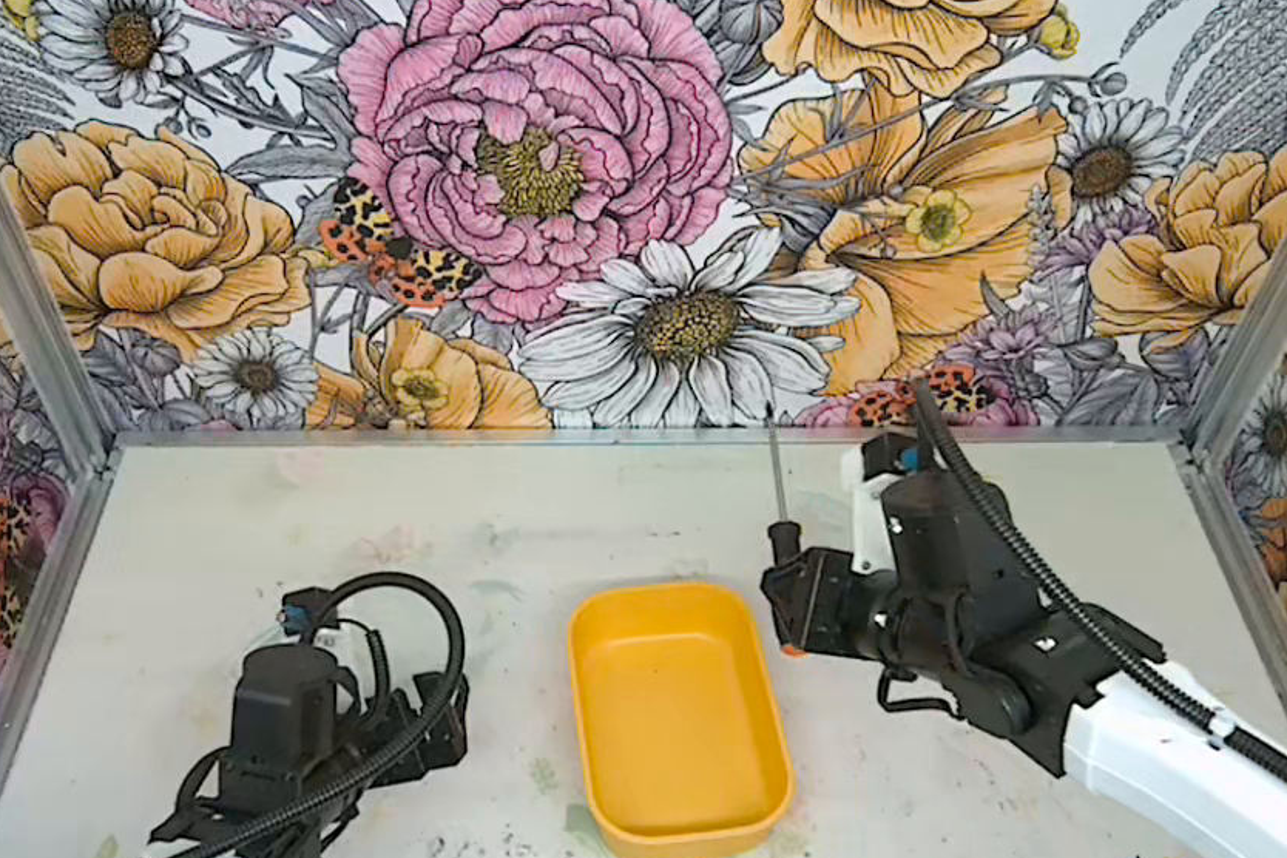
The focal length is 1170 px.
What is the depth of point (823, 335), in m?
1.19
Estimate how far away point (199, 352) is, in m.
1.20
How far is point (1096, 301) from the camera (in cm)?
116.0
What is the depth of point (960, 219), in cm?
108.4
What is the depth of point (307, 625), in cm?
78.2
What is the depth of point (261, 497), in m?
1.20
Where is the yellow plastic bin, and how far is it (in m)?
(679, 729), 0.997 m
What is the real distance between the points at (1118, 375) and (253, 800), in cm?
97.7
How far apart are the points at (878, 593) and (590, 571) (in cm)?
44.6
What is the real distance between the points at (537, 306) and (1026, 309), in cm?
48.4
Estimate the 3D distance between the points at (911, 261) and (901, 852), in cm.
54.7
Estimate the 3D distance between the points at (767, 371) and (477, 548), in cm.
35.5
